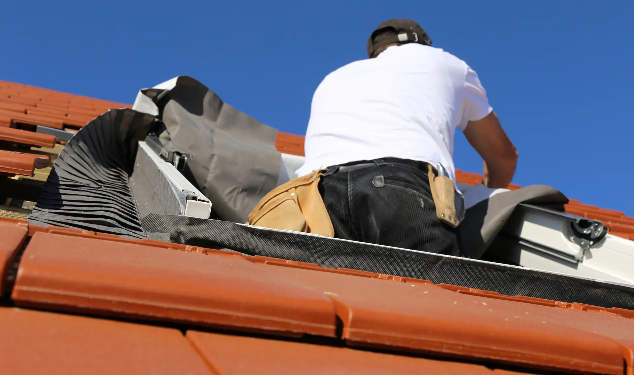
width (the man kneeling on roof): 0.59 meters
